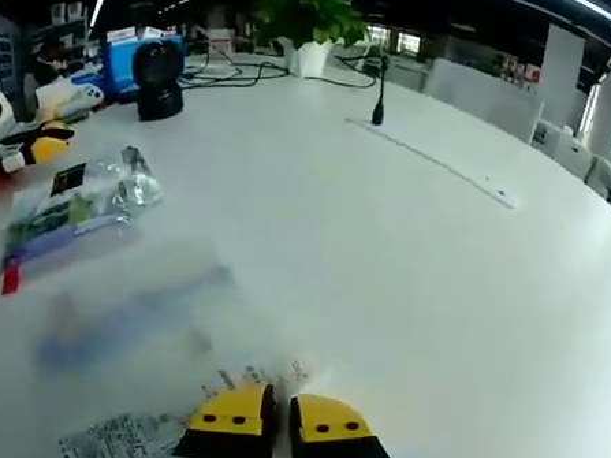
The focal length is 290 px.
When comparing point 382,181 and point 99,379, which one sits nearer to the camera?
point 99,379

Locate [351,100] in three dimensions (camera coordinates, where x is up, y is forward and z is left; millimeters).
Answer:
(278, 577, -101)

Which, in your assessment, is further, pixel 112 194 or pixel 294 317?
pixel 112 194

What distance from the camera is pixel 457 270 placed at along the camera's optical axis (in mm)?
193

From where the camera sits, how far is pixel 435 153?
1.238 ft

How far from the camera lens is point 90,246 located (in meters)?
0.17

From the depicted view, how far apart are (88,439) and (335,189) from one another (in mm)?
258

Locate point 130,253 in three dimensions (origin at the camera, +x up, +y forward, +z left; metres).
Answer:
(-0.015, 0.174, 0.121)

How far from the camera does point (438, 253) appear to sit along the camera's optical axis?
0.20 meters

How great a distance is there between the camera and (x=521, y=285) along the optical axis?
7.30 inches

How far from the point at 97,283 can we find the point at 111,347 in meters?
0.05

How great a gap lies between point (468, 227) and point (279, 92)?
497mm

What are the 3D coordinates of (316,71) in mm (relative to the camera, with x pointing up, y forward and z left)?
(518, 853, -40)

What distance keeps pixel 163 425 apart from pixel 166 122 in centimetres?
42.5

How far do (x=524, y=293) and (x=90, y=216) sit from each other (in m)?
0.35

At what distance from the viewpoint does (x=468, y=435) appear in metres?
0.10

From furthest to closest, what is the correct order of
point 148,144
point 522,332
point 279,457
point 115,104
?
point 115,104 > point 148,144 > point 522,332 > point 279,457

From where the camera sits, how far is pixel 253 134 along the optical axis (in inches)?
14.07

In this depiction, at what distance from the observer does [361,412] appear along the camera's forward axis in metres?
0.11

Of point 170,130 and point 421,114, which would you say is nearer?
point 170,130

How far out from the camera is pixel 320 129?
1.295 ft

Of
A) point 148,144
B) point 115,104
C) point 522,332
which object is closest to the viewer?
point 522,332

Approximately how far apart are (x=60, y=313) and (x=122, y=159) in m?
0.18
